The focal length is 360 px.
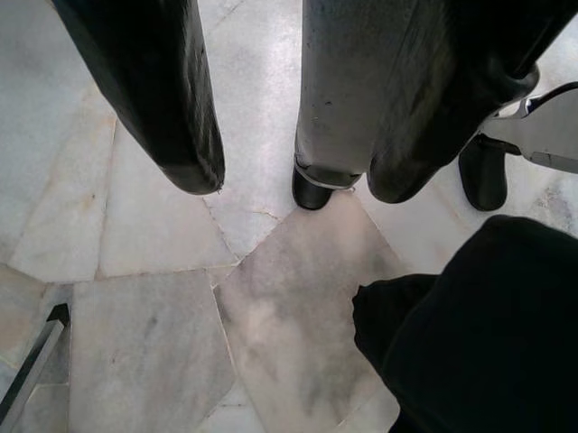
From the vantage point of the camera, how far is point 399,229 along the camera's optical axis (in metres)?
0.60

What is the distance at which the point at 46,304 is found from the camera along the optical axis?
0.59 metres

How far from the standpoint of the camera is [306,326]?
59.8cm

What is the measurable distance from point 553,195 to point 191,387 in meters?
0.69

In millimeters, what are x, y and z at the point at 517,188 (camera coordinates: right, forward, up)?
(389, 614, 54)

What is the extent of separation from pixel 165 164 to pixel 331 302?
55.4 centimetres

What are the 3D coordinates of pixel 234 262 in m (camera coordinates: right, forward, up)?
(-0.094, 0.601, -0.071)

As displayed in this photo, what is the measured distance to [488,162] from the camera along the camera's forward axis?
0.59m

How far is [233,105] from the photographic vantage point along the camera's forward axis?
606mm

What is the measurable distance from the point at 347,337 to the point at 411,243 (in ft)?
0.63

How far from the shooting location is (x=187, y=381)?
23.18 inches

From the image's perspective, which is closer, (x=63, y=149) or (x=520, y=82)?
(x=520, y=82)

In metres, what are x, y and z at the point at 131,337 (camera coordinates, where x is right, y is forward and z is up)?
(-0.265, 0.592, -0.197)

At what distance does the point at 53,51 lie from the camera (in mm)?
612

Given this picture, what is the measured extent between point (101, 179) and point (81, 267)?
0.15m

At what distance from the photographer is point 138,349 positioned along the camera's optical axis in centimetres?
59.1

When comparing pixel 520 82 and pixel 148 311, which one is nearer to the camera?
pixel 520 82

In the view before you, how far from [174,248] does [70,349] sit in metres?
0.24

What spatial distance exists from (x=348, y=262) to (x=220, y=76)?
0.38 metres

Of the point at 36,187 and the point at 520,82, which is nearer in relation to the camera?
the point at 520,82

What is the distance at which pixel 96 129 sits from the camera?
60.8cm
